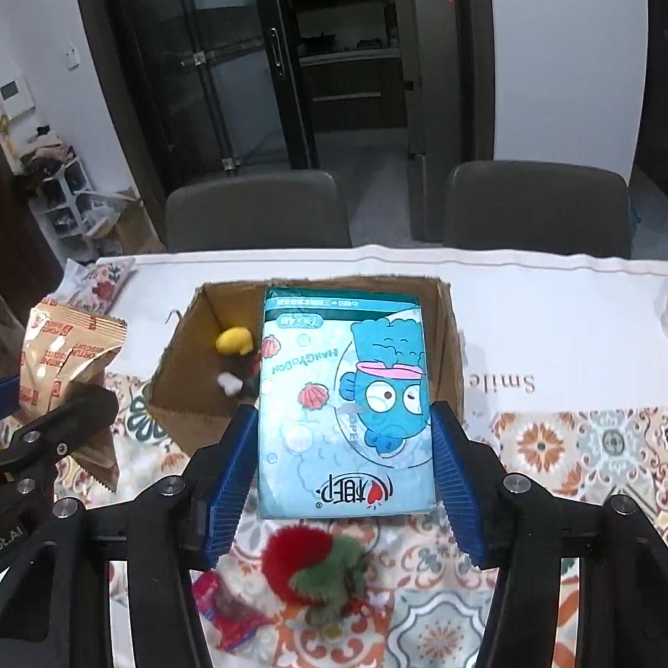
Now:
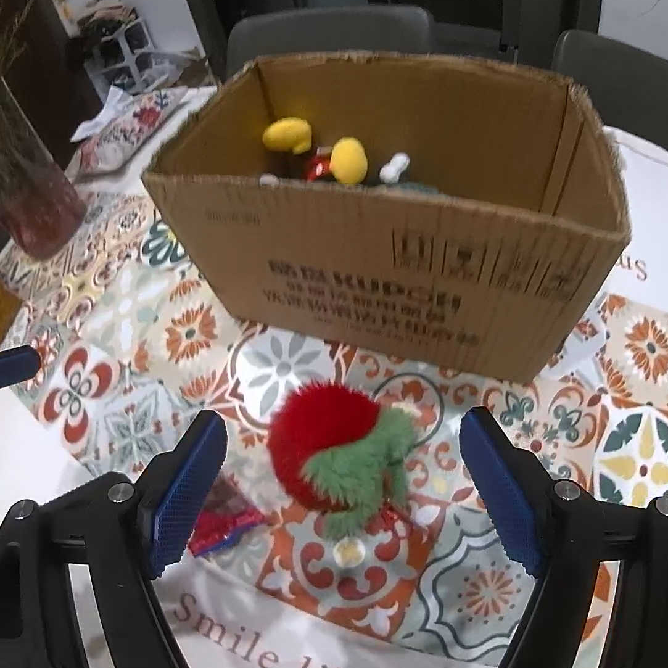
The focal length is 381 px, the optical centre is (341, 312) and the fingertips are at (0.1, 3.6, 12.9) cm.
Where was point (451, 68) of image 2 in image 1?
[351, 284]
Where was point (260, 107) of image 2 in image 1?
[211, 322]
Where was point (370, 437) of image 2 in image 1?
[331, 555]
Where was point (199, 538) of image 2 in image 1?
[227, 639]
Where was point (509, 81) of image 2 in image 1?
[393, 287]
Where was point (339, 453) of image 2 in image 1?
[312, 568]
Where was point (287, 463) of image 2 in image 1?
[278, 580]
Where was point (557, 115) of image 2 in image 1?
[433, 308]
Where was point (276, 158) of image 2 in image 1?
[227, 359]
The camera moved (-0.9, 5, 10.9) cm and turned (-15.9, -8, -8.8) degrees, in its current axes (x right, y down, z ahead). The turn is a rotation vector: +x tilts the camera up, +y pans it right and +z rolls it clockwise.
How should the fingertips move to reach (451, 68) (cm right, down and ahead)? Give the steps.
Match in image 1: (351, 284)
Lens distortion: too large to triangulate
Estimated depth ~ 20.4 cm
Right of the camera ~ 7.2 cm
Down from the camera ~ -16.0 cm
From the fingertips = (right, down, depth) - fingertips = (7.2, -16.0, 20.4) - (0.1, 3.6, 12.9) = (7.1, -19.6, 7.5) cm
Between the fingers? no
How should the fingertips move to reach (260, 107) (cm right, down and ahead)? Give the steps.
Match in image 1: (211, 322)
Lens distortion: too large to triangulate
Estimated depth ~ 26.3 cm
Right of the camera ~ -6.3 cm
Down from the camera ~ -16.1 cm
From the fingertips = (right, down, depth) - fingertips = (-6.3, -16.1, 26.3) - (0.1, 3.6, 12.9) = (-6.4, -19.7, 13.4) cm
Between the fingers? no
